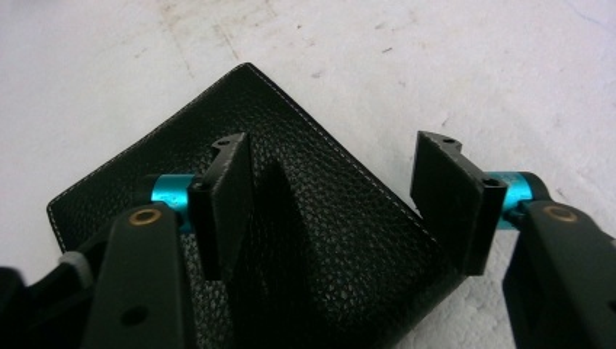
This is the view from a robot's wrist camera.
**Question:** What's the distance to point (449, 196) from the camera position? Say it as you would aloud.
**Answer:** Seventy-five millimetres

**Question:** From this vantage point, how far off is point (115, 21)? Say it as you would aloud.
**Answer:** One hundred seventy-four millimetres

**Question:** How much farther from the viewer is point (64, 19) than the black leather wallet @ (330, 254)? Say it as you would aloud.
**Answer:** Ninety-one millimetres

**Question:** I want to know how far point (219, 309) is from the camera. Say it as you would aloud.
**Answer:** Eighty-eight millimetres

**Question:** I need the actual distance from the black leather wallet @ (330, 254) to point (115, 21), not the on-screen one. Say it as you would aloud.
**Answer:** One hundred seventy-eight millimetres

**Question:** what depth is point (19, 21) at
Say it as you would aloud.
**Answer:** One hundred eighty-seven millimetres

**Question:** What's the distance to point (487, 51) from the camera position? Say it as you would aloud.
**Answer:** One hundred twenty-nine millimetres

